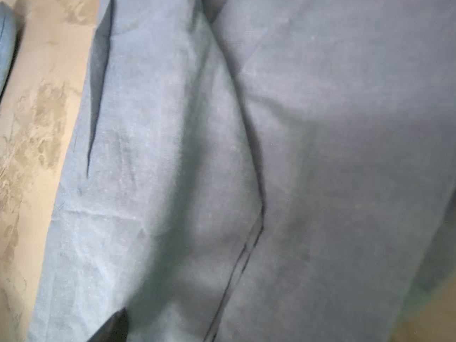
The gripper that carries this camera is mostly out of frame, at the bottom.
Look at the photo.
**Question:** Give the straight-line distance between the grey cloth at (286, 118) and the tool tip. Measure in centimeters.
**Answer:** ~8.3 centimeters

